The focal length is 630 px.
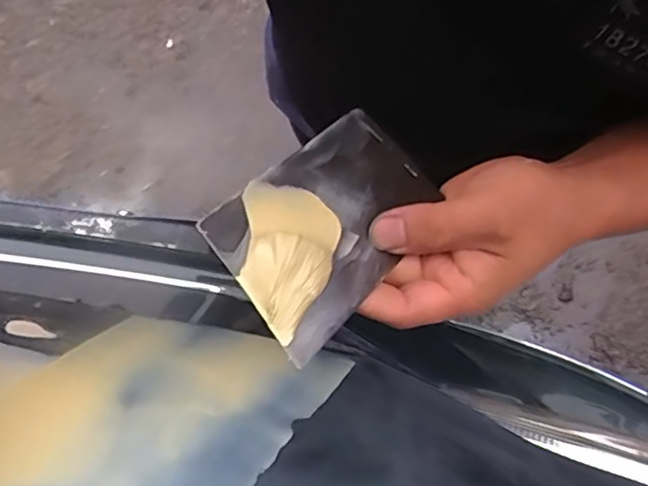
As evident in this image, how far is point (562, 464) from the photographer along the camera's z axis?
0.340 metres

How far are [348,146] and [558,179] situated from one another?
103 mm

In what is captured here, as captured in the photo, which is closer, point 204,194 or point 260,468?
point 260,468

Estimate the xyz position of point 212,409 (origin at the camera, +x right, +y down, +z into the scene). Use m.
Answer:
(-0.055, 0.082, 0.311)

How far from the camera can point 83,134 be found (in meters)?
1.383

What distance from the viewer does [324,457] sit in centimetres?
30.0

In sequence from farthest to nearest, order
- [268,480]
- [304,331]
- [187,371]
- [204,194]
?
[204,194], [187,371], [268,480], [304,331]

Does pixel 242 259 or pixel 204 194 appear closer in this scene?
pixel 242 259

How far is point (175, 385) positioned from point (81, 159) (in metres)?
1.175

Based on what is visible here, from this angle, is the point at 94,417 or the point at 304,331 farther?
the point at 94,417

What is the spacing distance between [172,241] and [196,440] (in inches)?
16.90

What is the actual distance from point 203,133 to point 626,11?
1.194m

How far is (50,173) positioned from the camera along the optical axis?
4.501 ft

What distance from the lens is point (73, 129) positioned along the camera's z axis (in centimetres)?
138.6

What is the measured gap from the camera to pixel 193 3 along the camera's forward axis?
1.418m

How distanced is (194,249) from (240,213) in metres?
0.440

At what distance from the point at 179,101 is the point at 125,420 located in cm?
116.3

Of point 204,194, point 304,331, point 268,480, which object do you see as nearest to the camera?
point 304,331

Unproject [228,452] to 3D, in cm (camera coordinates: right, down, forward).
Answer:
(-4.5, 9.8, 29.4)

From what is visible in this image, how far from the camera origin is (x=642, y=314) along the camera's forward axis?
4.254 ft

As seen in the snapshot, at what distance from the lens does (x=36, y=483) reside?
0.275 metres

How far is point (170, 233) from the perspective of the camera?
703mm

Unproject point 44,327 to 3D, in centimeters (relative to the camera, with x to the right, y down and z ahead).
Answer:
(-15.3, 4.6, 34.3)
